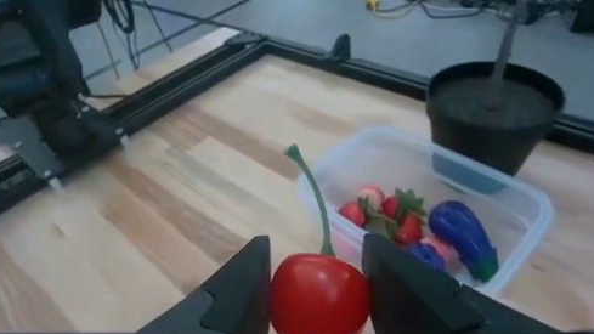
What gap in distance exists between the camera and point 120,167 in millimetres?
521

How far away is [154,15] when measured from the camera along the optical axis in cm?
344.6

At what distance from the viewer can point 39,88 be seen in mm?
451

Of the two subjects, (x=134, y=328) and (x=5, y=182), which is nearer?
(x=134, y=328)

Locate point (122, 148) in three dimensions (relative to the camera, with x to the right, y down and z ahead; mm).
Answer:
(-250, -26, 552)

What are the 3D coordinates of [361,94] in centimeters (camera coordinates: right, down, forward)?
(9.4, -10.7, 59.3)

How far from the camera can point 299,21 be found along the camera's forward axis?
10.162 feet

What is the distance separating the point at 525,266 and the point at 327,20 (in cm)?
296.0

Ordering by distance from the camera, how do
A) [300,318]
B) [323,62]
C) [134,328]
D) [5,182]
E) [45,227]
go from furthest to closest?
[323,62], [5,182], [45,227], [134,328], [300,318]

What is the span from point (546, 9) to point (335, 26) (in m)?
1.364

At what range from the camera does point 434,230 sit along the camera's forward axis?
1.128 ft

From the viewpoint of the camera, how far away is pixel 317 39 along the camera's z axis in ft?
9.256

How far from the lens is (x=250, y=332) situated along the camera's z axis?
7.2 cm

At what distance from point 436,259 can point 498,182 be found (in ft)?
0.259

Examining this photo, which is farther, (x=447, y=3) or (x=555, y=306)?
(x=447, y=3)

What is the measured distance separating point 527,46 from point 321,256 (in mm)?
2781

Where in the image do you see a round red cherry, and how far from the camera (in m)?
(320, 305), 0.088 m

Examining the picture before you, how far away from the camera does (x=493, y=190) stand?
327 mm
